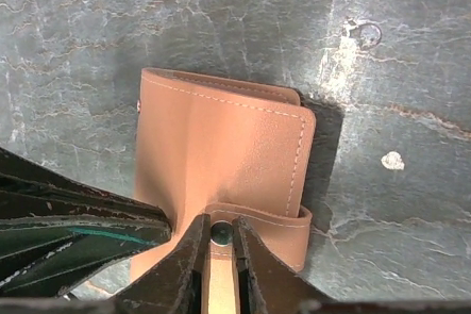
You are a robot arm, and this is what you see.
Compute the distance between the fingertips and the tan holder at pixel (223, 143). In centimetres, please. Number only.

3

